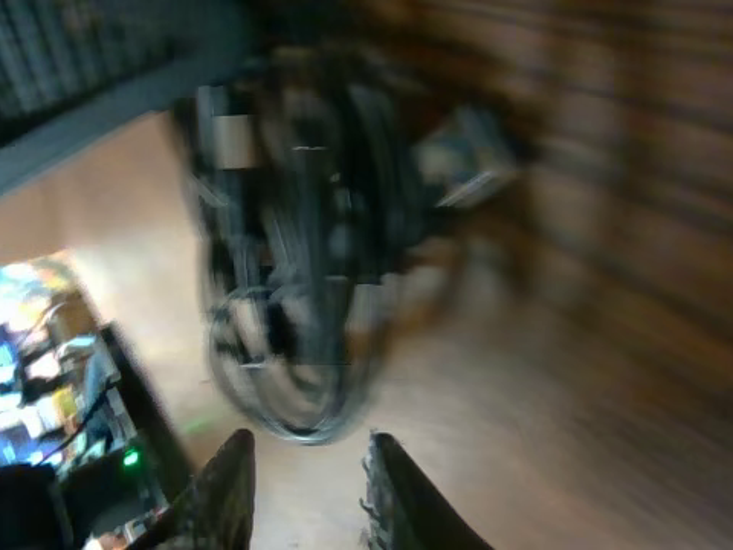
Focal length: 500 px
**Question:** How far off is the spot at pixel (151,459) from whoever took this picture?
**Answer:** That's 41 cm.

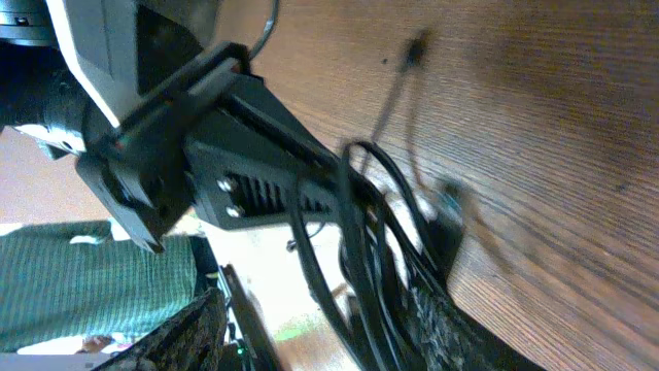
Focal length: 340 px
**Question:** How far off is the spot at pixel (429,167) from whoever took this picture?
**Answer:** That's 21 cm.

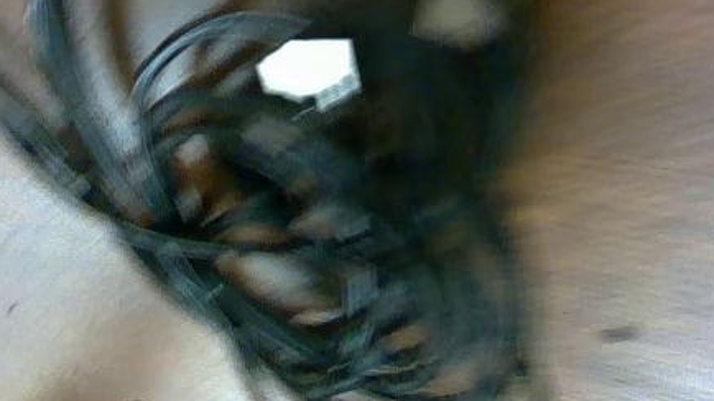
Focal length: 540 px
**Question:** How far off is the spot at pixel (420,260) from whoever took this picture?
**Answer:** That's 11 cm.

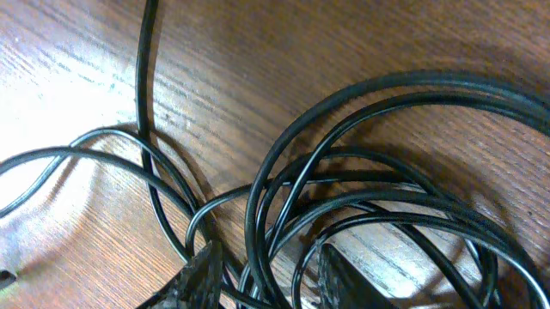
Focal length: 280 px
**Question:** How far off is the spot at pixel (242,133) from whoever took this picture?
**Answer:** That's 11 cm.

